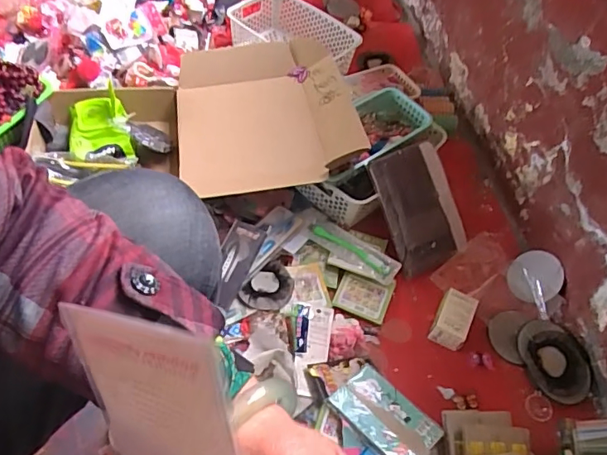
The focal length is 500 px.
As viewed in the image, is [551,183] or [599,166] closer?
[599,166]

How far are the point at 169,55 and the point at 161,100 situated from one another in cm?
15.1

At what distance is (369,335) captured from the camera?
85.2 centimetres

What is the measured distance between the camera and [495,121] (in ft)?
3.401

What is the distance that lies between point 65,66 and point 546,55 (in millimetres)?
1010

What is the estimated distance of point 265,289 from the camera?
84.9 cm

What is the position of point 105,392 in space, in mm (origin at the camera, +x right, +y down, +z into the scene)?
(-108, 90, 264)

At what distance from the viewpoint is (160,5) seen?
1299 mm

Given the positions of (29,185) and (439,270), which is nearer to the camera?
(29,185)

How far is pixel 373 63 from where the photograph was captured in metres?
1.249

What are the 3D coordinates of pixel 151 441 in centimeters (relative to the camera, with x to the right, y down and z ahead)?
(-8.2, 11.5, 26.2)

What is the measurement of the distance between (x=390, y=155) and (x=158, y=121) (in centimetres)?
54.2

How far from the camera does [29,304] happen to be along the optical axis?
0.913 ft

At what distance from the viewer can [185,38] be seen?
1.231 meters

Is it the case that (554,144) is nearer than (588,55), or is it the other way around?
(588,55)

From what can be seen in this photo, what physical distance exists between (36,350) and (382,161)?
708mm

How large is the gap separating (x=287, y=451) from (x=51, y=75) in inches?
47.22

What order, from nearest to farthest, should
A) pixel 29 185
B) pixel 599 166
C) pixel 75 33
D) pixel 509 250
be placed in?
pixel 29 185, pixel 599 166, pixel 509 250, pixel 75 33

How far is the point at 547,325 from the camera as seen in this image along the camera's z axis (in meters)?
0.874

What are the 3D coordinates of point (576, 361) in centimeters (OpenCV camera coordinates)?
(44.2, 21.9, 83.8)

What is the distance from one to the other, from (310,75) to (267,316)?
1.744 ft

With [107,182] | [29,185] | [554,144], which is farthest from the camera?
[554,144]

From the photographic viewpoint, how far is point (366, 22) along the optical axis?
1368 mm
